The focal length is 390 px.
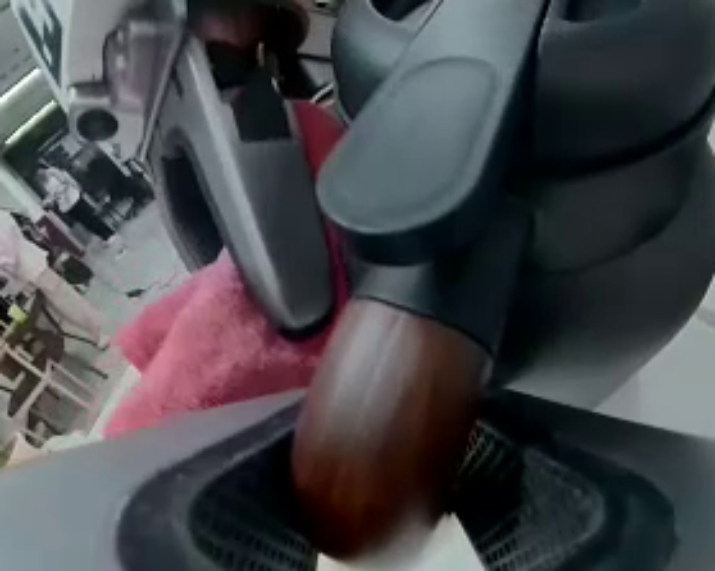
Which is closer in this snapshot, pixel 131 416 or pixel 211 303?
pixel 131 416

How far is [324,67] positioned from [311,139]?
0.06m

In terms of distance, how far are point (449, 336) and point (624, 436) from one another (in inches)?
1.62

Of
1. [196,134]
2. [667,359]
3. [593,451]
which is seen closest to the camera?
[593,451]

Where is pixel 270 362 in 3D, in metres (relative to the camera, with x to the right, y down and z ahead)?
(-0.026, 0.023, 0.116)

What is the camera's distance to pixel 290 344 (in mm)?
122

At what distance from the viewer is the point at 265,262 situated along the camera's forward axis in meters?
0.12

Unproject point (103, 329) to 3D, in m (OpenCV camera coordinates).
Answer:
(-2.118, 0.437, 3.030)

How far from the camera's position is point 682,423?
0.570ft

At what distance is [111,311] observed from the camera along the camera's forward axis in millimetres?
3207

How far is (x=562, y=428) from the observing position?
7.3 cm

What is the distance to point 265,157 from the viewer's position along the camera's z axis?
114 millimetres

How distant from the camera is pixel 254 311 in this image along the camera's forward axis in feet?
0.40

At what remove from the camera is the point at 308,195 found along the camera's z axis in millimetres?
121

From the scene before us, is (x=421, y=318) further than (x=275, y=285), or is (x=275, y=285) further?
(x=275, y=285)

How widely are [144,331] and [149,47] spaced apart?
99 mm

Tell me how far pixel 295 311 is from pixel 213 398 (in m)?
0.03

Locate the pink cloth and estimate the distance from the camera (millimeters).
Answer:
(208,341), 110 millimeters
